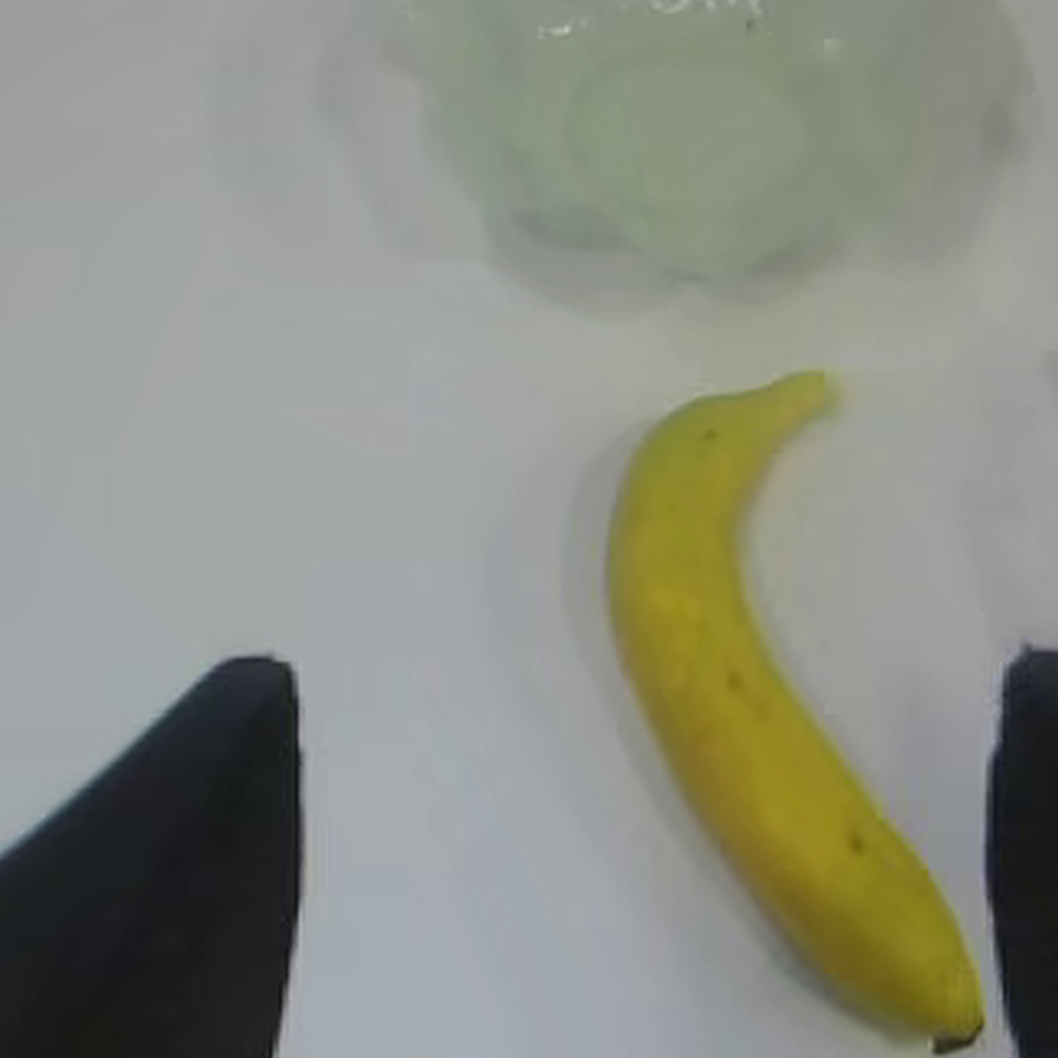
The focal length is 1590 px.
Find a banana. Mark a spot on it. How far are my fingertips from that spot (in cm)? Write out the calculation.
Where the fingertips would meet: at (646, 772), depth ~ 12.0 cm
Banana: at (767, 712), depth ~ 40.1 cm
Forward = object depth - fingertip depth = 40.1 - 12.0 = 28.1 cm
Right of the fingertips ~ 3.6 cm
Down from the fingertips ~ 5.9 cm
Distance = sqrt(forward**2 + right**2 + down**2) = sqrt(28.1**2 + 3.6**2 + 5.9**2) = 28.9 cm
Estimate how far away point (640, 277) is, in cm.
53.6
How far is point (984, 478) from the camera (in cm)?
49.4
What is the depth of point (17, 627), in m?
0.445
